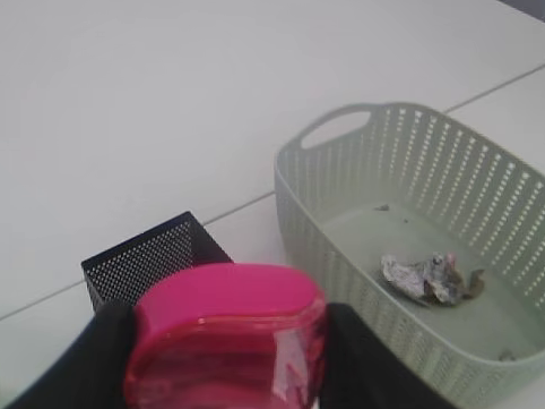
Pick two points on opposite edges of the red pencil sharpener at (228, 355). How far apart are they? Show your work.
Actual size ≈ 3.6 cm
Endpoints: (135, 349), (322, 362)
Size in the image = √((322 − 135)² + (362 − 349)²) = 187 px
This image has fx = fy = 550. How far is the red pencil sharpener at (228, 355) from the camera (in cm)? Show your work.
Distance from the camera = focal length × actual size ÷ size in the image = 550 × 3.6 ÷ 187 = 10.6 cm
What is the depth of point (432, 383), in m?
0.317
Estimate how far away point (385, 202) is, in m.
0.484
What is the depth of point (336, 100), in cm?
60.4
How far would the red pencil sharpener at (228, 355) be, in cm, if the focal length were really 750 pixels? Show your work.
Distance from the camera = focal length × actual size ÷ size in the image = 750 × 3.6 ÷ 187 = 14.4 cm
